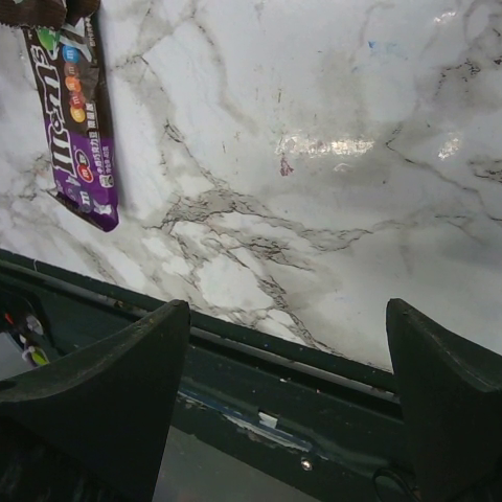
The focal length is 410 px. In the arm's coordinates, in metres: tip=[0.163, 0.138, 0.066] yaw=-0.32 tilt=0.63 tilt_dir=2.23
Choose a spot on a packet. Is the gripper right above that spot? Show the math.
Packet: at (64, 54)
Going straight down, the gripper lands at: (351, 243)
Error right in the picture ≈ -0.156 m
Error up in the picture ≈ 0.076 m
Picture right, in the arm's axes = (cos(yaw), sin(yaw)) = (cos(-0.32), sin(-0.32)) = (0.949, -0.315)
Picture up, in the arm's axes = (-sin(yaw), cos(yaw)) = (0.315, 0.949)
Move = error right · picture right + error up · picture up = -0.156 · (0.949, -0.315) + 0.076 · (0.315, 0.949) = (-0.124, 0.121) m
New position = tip + move = (0.163, 0.138) + (-0.124, 0.121) = (0.039, 0.259) m
Distance to move = √((-0.124)² + 0.121²) = 0.173 m
Lined up (within 0.02 m)? 0.173 ≥ 0.02, so no
